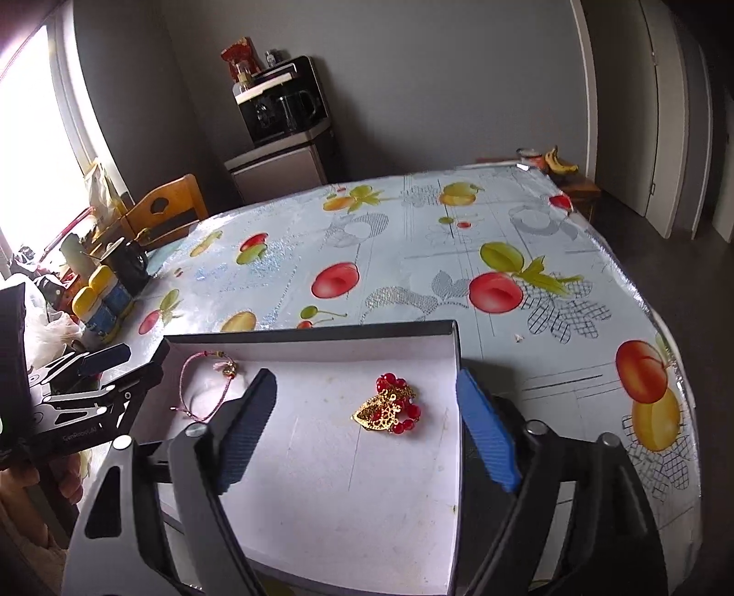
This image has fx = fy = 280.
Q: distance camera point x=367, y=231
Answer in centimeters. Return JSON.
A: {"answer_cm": 36.5}
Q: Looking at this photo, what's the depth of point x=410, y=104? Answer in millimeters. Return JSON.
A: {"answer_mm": 1017}
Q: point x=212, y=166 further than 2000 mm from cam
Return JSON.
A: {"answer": false}
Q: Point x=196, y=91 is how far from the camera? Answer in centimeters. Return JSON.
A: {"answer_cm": 99.1}
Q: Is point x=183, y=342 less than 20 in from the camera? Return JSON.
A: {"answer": true}
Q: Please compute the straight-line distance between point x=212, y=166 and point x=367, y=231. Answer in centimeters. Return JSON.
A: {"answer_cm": 138.5}
